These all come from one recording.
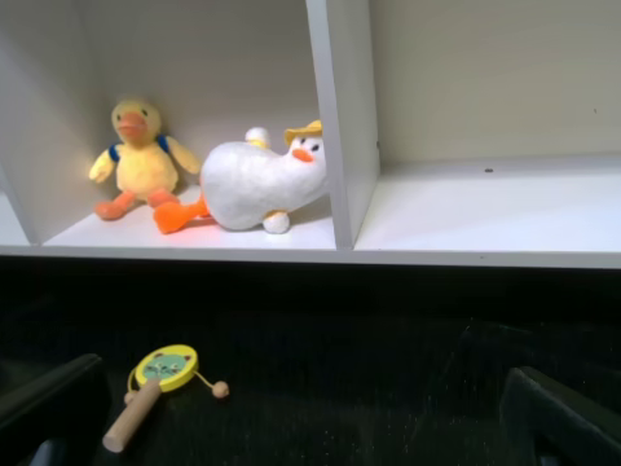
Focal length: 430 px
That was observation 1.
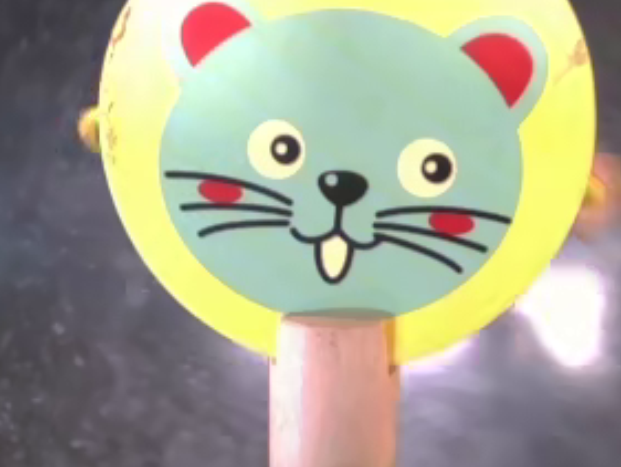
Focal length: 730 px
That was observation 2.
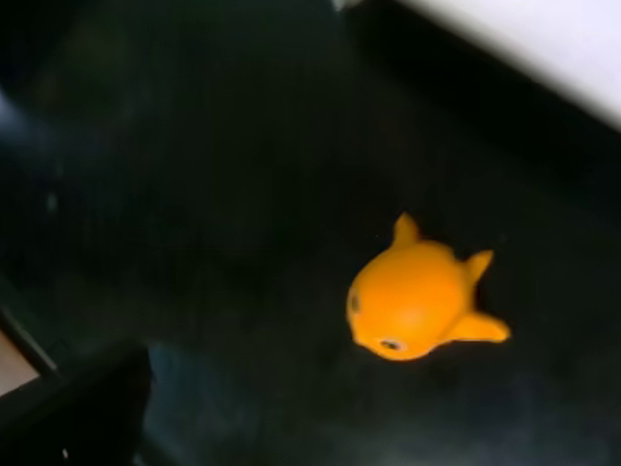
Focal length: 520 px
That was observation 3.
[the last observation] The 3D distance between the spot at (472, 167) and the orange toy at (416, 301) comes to 0.173 m.
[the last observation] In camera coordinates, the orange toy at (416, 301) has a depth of 0.273 m.
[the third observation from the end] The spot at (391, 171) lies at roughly 0.467 m from the camera.
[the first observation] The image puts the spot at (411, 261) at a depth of 0.316 m.
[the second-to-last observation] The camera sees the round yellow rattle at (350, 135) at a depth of 0.079 m.
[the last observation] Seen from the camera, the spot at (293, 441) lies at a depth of 0.392 m.
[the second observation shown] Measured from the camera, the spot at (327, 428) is 0.080 m away.
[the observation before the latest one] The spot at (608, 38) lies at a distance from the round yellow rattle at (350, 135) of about 0.151 m.
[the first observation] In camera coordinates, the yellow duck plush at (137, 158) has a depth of 0.457 m.
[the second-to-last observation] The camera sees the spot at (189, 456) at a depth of 0.241 m.
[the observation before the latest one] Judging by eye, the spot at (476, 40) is 0.077 m from the camera.
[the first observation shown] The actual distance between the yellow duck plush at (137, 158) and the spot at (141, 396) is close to 0.255 m.
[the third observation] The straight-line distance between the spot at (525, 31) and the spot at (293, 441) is 0.330 m.
